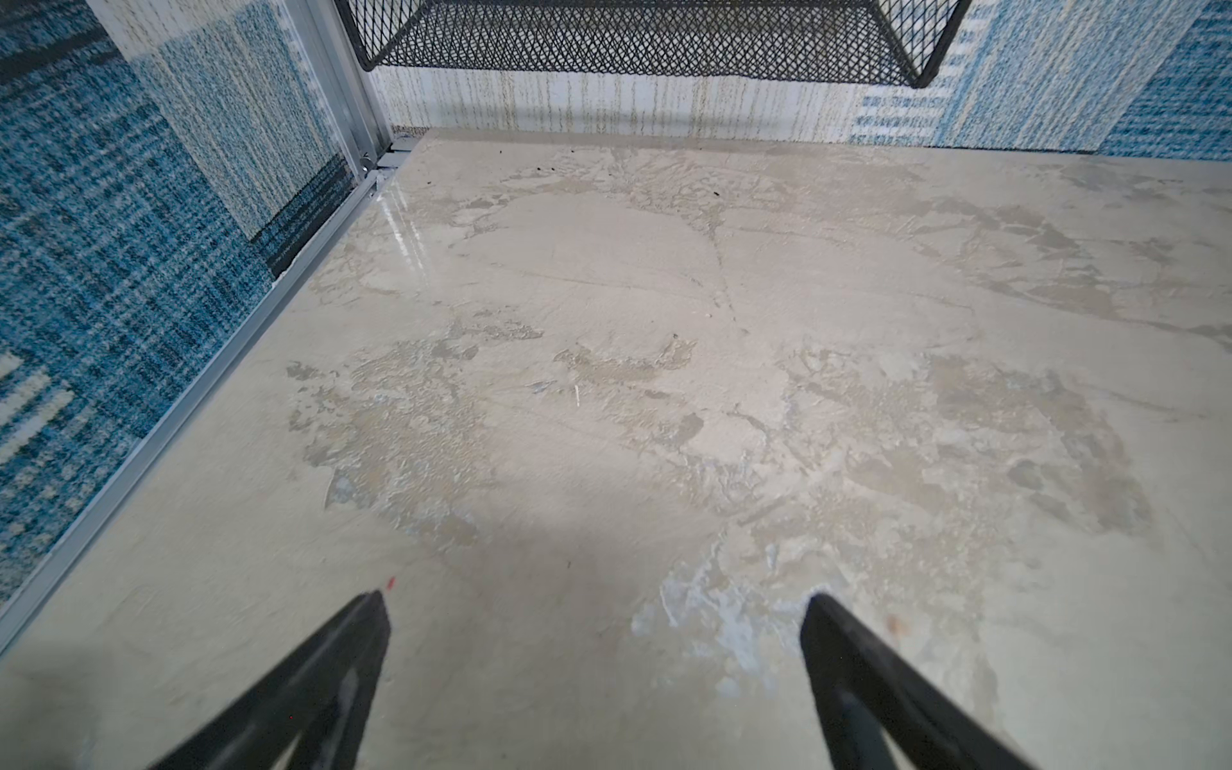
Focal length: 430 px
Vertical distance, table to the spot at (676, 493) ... 0 inches
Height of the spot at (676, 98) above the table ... 1 inch
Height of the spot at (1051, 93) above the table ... 1 inch
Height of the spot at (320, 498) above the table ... 0 inches
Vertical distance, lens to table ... 7 inches
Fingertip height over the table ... 3 inches
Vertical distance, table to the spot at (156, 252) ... 1 inch
